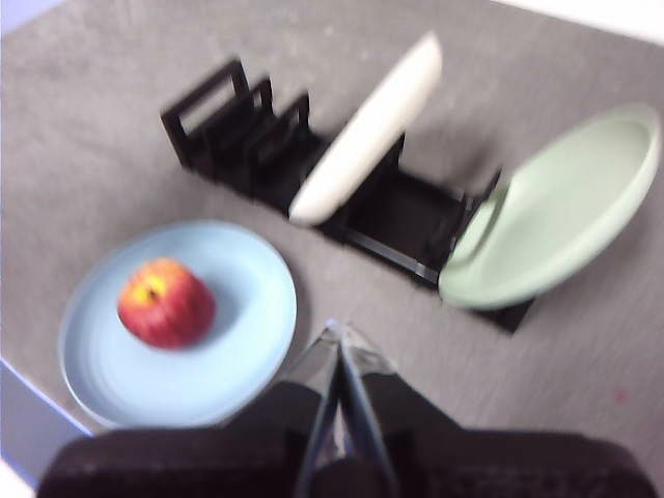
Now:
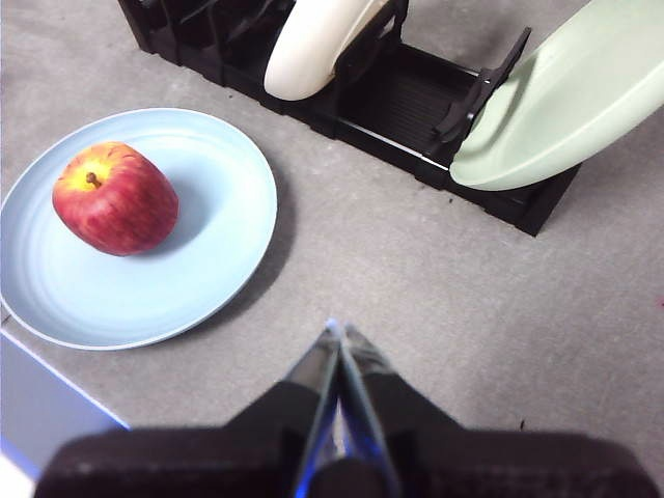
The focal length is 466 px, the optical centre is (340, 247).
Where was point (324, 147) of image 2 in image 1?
[335, 255]
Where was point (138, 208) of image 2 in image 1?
[186, 316]
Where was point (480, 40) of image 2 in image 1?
[464, 163]
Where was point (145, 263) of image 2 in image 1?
[186, 356]
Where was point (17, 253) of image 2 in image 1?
[81, 348]
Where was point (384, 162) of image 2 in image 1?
[385, 268]
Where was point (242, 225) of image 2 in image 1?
[266, 324]
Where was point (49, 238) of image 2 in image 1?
[107, 334]
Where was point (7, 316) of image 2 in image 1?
[74, 403]
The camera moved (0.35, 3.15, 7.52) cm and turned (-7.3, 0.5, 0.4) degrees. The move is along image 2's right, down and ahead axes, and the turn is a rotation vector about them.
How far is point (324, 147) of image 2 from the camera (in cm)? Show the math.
Match in image 1: (335, 255)
Lens distortion: small
Corrected for the turn = (335, 255) rotated by (7.3, -0.5, -0.4) degrees = (331, 195)
Disparity in y = 195 − 147 = 48 px
Pixels from centre = 195 − 247 = -52 px
Depth = (focal length × move down − pixels from centre × move ahead) ÷ disparity = (466 × 3.15 − (-52) × 7.52) ÷ 48 = (1467.9 − (-391.04)) ÷ 48 = 1858.94 ÷ 48 = 38.7 cm
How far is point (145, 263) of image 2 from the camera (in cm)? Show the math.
Match in image 1: (186, 356)
Lens distortion: small
Corrected for the turn = (186, 356) rotated by (7.3, -0.5, -0.4) degrees = (185, 296)
Disparity in x = 185 − 145 = 40 px
Pixels from centre = 185 − 340 = -155 px
Depth = (focal length × move right − pixels from centre × move ahead) ÷ disparity = (466 × 0.35 − (-155) × 7.52) ÷ 40 = (163.1 − (-1165.6)) ÷ 40 = 1328.7 ÷ 40 = 33.2 cm
